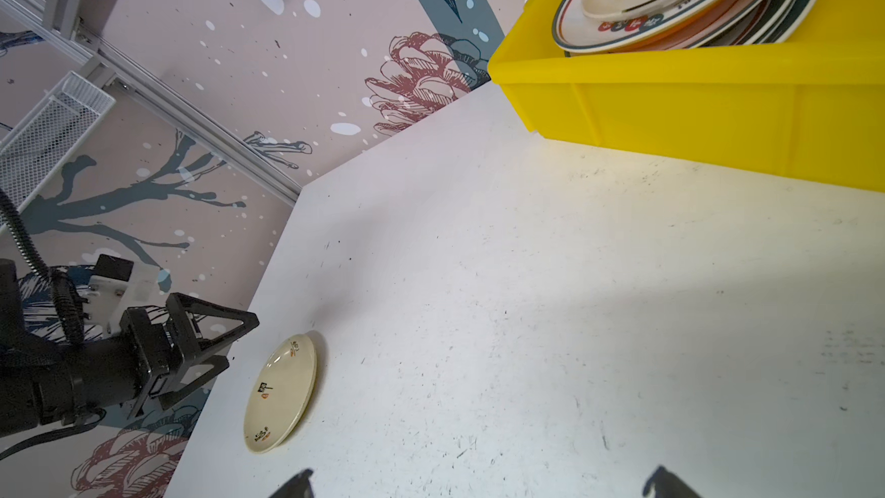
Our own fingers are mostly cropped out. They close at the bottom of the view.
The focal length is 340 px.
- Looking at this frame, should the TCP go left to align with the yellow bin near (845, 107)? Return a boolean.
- false
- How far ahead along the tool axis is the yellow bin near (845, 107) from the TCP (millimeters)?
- 135 mm ahead.
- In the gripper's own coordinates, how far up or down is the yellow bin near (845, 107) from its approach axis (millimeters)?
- Shift 91 mm up.
